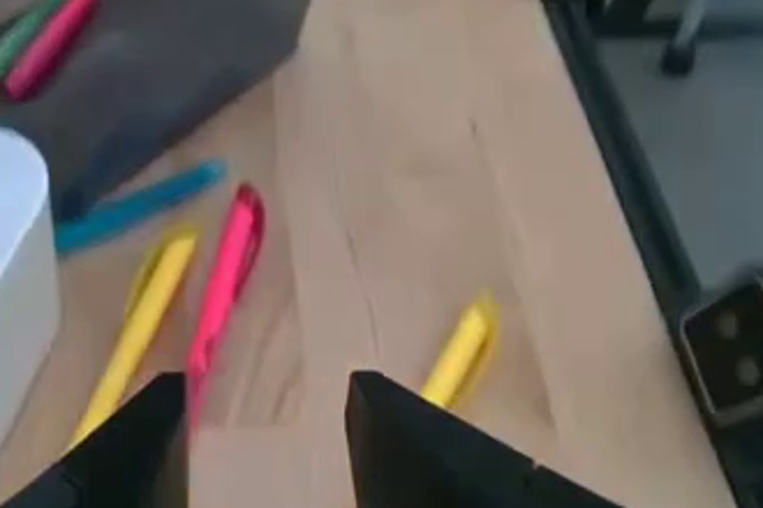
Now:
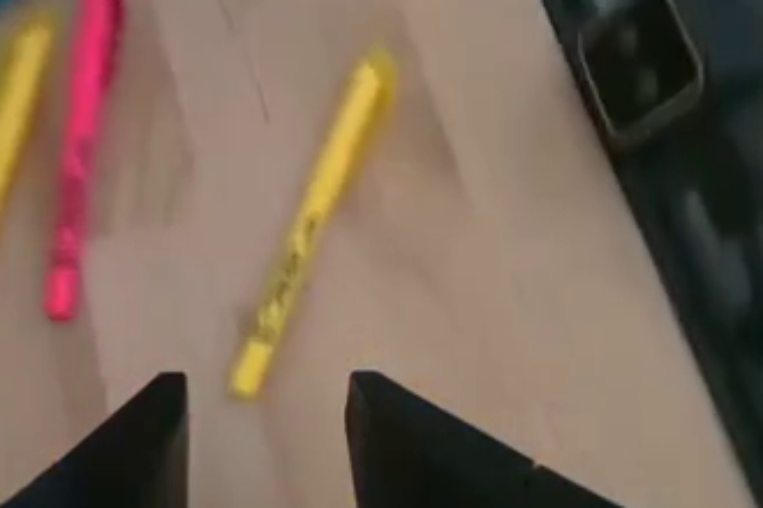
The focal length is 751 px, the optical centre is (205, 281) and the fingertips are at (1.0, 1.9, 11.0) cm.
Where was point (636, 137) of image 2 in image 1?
[736, 418]
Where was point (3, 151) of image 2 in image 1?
[142, 331]
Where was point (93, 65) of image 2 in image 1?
[230, 273]
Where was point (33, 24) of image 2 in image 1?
[183, 232]
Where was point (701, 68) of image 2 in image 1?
out of view
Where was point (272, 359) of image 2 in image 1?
out of view
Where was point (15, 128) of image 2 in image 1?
[152, 318]
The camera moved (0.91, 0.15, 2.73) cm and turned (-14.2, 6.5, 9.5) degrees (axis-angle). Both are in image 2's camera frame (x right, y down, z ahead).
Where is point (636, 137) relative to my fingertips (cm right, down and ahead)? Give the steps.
In image 1: (736, 418)
Lens distortion: small, but the point shifts too little to triangulate reliably
Depth by eye ≈ 25.8 cm
Right of the camera ≈ 15.0 cm
Down from the camera ≈ -5.0 cm
From the fingertips = (right, down, depth) − fingertips = (15.0, -5.0, 25.8) − (1.0, 1.9, 11.0) = (14.0, -6.9, 14.8) cm
Between the fingers? no
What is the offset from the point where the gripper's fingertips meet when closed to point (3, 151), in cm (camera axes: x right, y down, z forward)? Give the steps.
In image 1: (142, 331)
Lens distortion: small
Corrected for the turn = (142, 331) rotated by (14.2, -6.5, -9.5) degrees = (47, 161)
Disparity in x = 47 − 3 = 44 px
Pixels from centre = 47 − 205 = -158 px
Depth = (focal length × move right − pixels from centre × move ahead) ÷ disparity = (751 × 0.91 − (-158) × 2.73) ÷ 44 = (683.41 − (-431.34)) ÷ 44 = 1114.75 ÷ 44 = 25.3 cm
Right of the camera = (x − centre x) × depth ÷ focal length = (3 − 205) × 25.3 ÷ 751 = -6.8 cm
Down from the camera = (y − centre y) × depth ÷ focal length = (151 − 281) × 25.3 ÷ 751 = -4.4 cm
From the fingertips = (right, down, depth) − fingertips = (-6.8, -4.4, 25.3) − (1.0, 1.9, 11.0) = (-7.8, -6.3, 14.3) cm
Between the fingers? no
